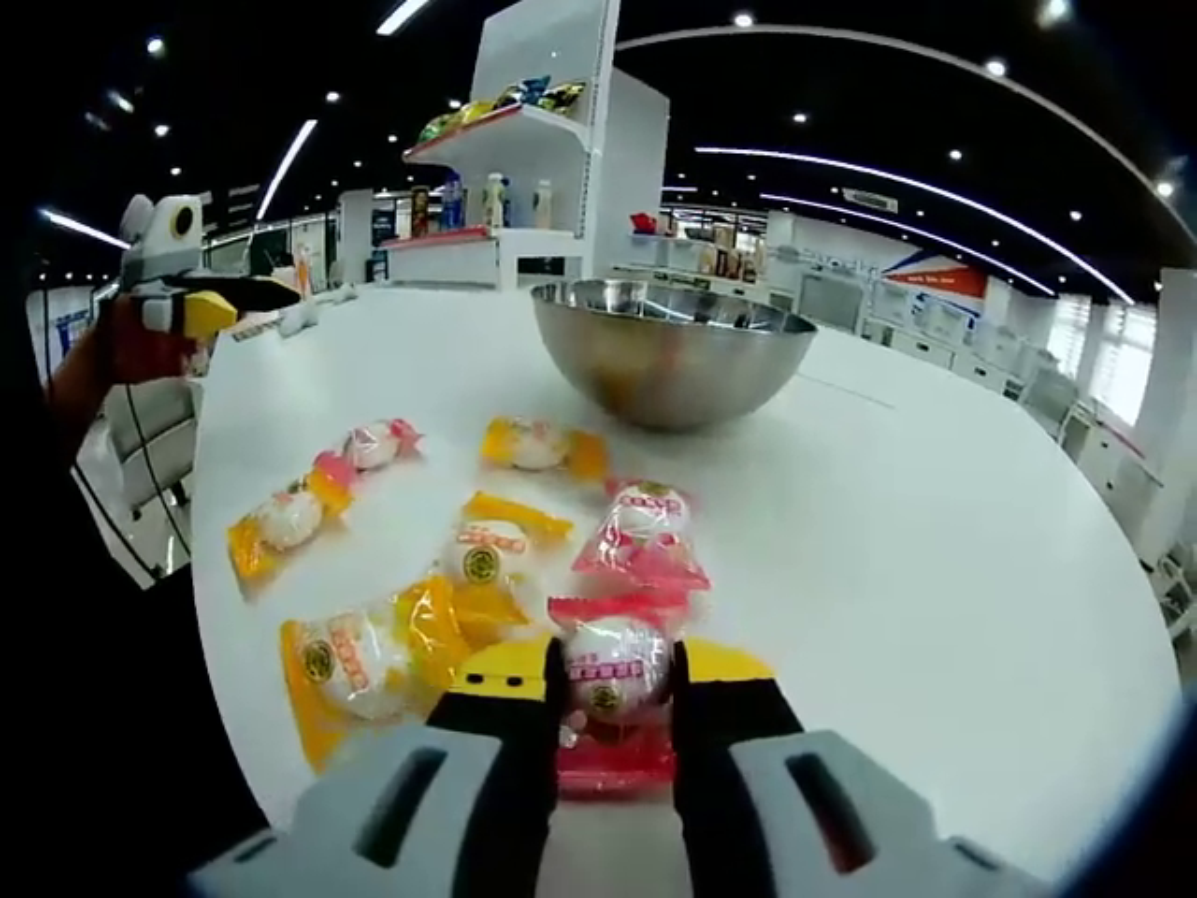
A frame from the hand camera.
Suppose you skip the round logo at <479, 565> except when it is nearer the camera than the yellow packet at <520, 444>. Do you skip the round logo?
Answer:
no
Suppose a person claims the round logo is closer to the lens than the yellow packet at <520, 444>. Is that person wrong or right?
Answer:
right
